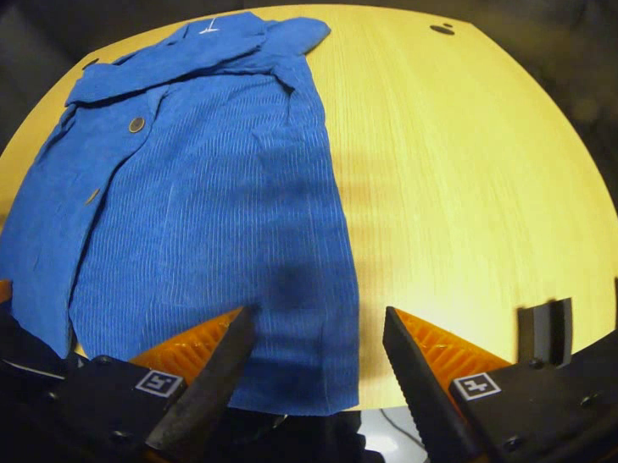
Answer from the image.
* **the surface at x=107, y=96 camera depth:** 251 millimetres
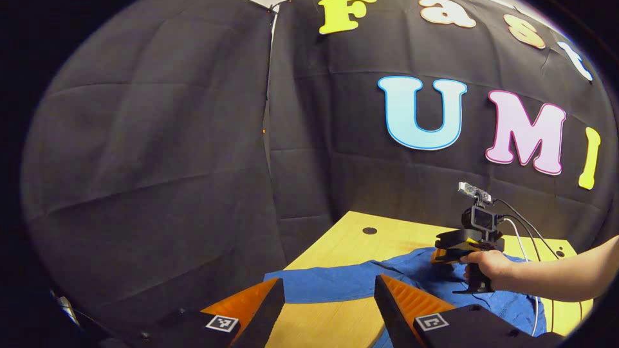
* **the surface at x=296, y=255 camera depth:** 1047 millimetres
